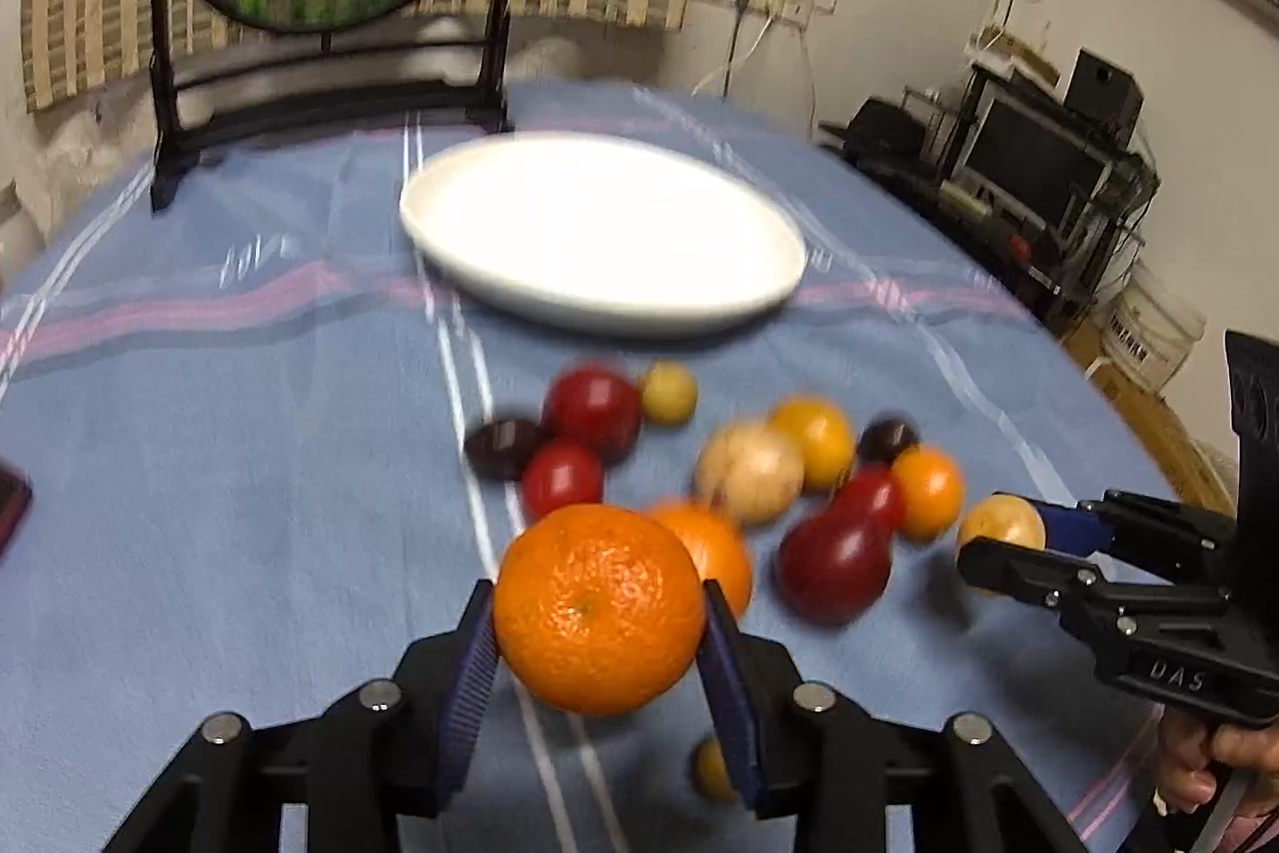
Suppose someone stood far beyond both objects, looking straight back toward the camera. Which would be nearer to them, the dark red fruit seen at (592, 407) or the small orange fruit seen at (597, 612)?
The dark red fruit
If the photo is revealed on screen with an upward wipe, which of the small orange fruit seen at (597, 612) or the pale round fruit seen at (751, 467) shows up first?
The small orange fruit
